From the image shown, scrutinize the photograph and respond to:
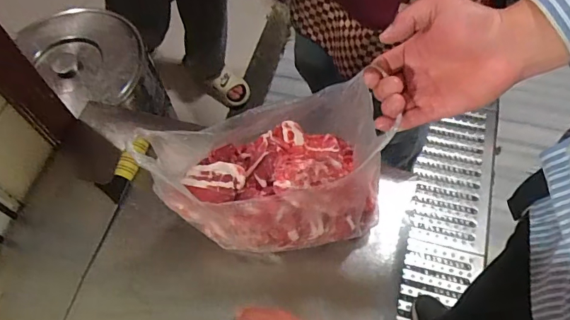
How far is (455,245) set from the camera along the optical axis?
1.383 metres

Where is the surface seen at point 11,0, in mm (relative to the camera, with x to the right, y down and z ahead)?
(-1075, -629, 1753)

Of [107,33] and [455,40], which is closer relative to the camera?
[455,40]

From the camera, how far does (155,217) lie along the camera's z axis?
669 millimetres

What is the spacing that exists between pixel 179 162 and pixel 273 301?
23.1cm

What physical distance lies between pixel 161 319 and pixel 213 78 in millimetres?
1132

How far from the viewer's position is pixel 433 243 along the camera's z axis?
1.389 m

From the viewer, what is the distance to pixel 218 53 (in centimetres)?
155.5

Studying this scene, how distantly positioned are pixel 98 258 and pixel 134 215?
78 millimetres

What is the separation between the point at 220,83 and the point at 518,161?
1.058 m

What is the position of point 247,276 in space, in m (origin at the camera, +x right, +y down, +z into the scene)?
(-0.055, 0.169, 0.649)

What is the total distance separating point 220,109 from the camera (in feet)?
5.470

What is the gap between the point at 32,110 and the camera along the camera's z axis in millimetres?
703

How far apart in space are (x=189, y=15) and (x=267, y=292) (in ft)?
3.299

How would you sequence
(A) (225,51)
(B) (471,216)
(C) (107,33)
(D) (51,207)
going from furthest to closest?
(A) (225,51)
(B) (471,216)
(C) (107,33)
(D) (51,207)

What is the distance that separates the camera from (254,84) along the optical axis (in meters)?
1.726

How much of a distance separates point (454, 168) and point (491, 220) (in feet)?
0.690

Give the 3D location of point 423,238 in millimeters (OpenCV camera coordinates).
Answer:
(432, 245, 1396)

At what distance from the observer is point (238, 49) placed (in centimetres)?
164.0

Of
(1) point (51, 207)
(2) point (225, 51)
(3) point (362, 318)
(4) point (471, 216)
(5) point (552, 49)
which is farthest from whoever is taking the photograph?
(2) point (225, 51)

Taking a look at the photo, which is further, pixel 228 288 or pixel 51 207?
pixel 51 207

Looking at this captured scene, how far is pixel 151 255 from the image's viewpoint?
0.647 meters

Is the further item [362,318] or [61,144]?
[61,144]
